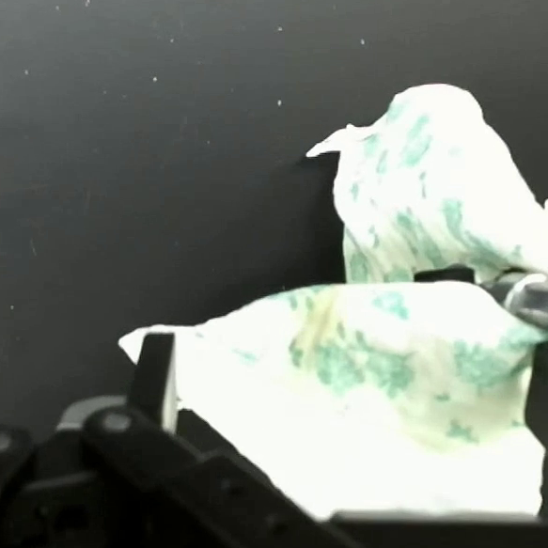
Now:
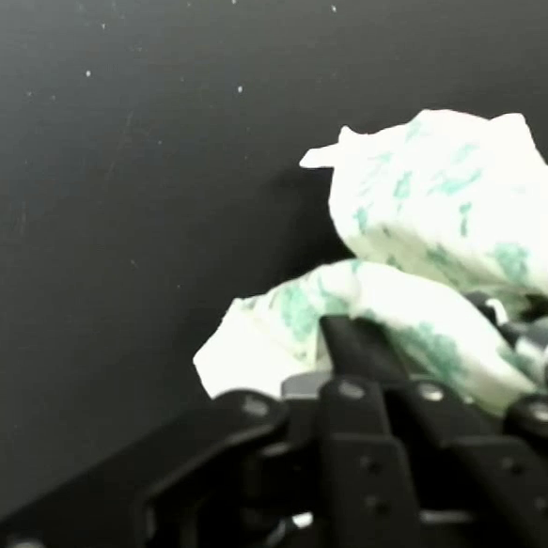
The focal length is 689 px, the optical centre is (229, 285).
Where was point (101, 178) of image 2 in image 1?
[156, 168]
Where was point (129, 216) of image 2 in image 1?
[176, 203]
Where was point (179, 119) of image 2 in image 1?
[226, 123]
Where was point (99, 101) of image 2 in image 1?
[161, 103]
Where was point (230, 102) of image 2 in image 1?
[270, 113]
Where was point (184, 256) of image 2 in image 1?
[220, 242]
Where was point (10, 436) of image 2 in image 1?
[55, 392]
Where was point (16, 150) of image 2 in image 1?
[88, 138]
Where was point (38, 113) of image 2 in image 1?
[110, 108]
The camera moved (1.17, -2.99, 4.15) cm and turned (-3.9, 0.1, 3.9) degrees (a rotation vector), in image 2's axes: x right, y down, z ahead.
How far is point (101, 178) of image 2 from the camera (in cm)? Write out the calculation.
Same point in image 1: (156, 168)
Lens distortion: small
With the camera's turn undone = (156, 168) rotated by (3.9, -0.1, -3.9) degrees = (144, 125)
Parallax in y = 125 - 178 = -53 px
Pixels from centre = 125 - 285 = -160 px
Depth = (focal length * move down - pixels from centre * move ahead) / parallax = (689 * (-2.99) - (-160) * 4.15) / (-53) = (-2060.11 - (-664)) / (-53) = -1396.11 / (-53) = 26.3 cm
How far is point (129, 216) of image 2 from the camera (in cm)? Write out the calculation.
Same point in image 1: (176, 203)
Lens distortion: small
With the camera's turn undone = (176, 203) rotated by (3.9, -0.1, -3.9) degrees = (167, 159)
Parallax in y = 159 - 216 = -57 px
Pixels from centre = 159 - 285 = -126 px
Depth = (focal length * move down - pixels from centre * move ahead) / parallax = (689 * (-2.99) - (-126) * 4.15) / (-57) = (-2060.11 - (-522.9)) / (-57) = -1537.21 / (-57) = 27.0 cm
